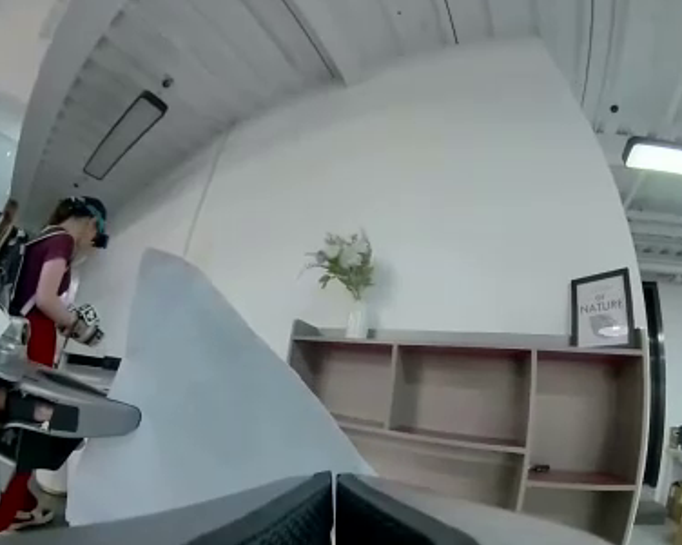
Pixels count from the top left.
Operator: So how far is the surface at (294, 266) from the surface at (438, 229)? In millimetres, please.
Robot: 629 millimetres
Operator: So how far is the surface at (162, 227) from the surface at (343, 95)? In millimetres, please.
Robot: 1840 millimetres
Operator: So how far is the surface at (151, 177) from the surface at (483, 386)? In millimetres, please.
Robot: 3739 millimetres
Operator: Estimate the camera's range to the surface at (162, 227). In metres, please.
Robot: 2.236 metres
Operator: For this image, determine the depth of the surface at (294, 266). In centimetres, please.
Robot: 124.4 centimetres
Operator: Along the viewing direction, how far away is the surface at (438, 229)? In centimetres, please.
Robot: 98.4 centimetres
